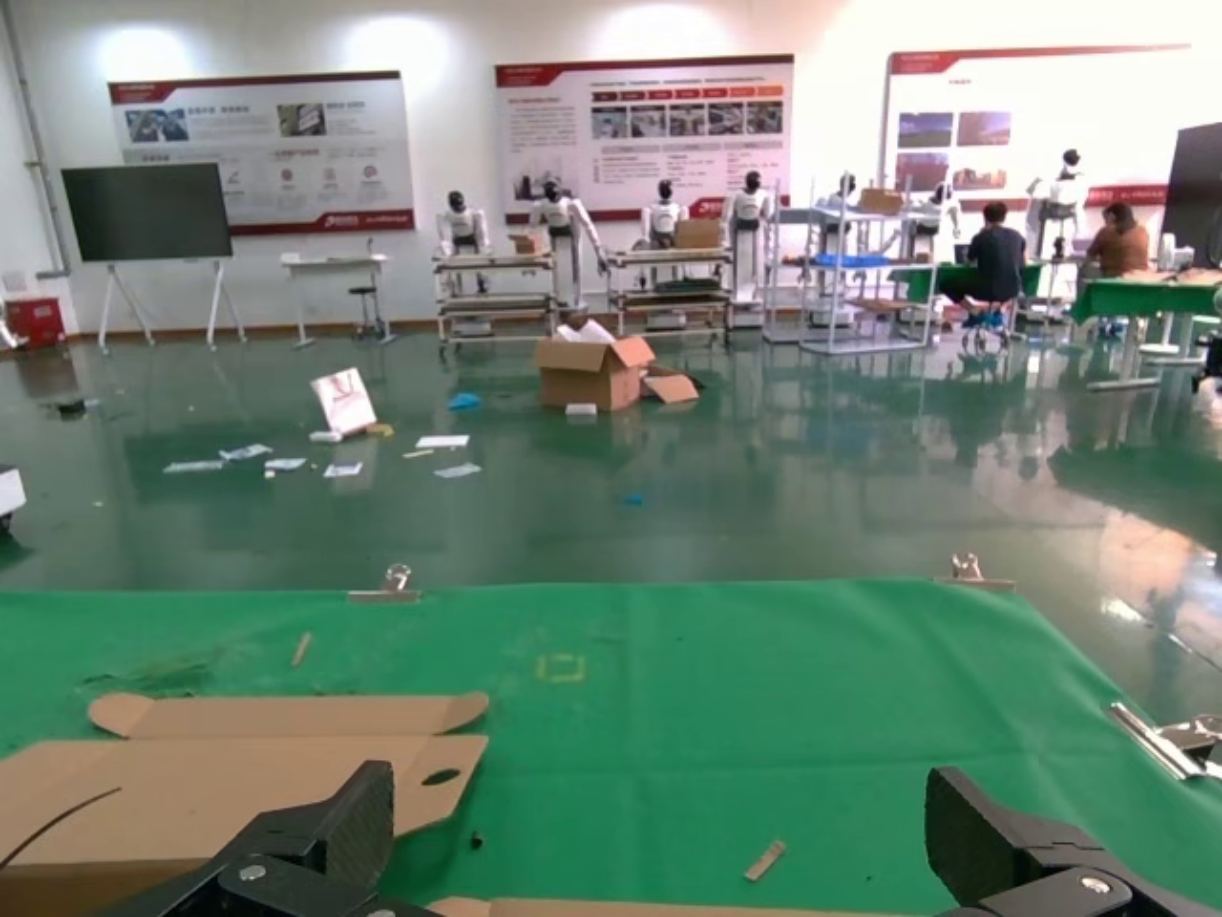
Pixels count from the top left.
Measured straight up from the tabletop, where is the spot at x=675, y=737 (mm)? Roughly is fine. 0 millimeters
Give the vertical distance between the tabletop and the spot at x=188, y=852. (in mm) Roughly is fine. 49 millimeters
